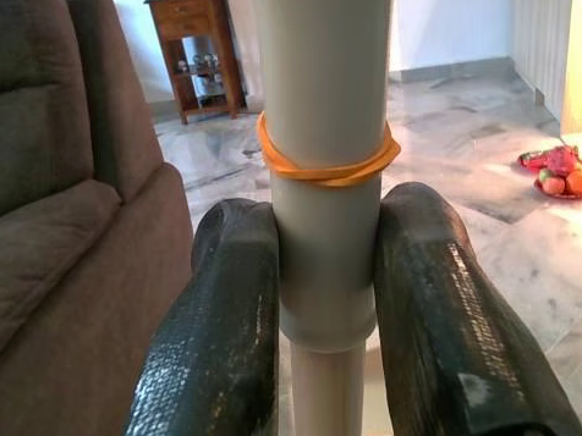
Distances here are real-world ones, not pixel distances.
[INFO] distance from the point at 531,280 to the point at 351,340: 129.7 cm.
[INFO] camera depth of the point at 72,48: 83.7 cm.
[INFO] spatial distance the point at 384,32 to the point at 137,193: 94.5 cm.
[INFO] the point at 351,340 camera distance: 10.5 cm.
